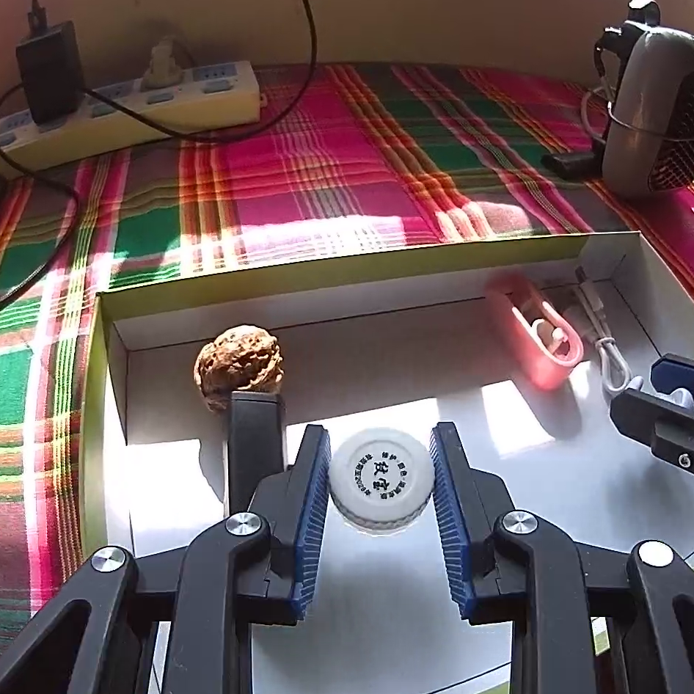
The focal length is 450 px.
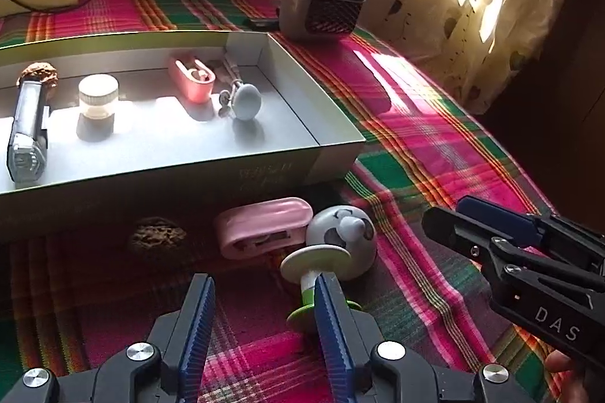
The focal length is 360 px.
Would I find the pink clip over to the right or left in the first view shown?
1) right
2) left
1) right
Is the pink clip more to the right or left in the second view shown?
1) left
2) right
1) left
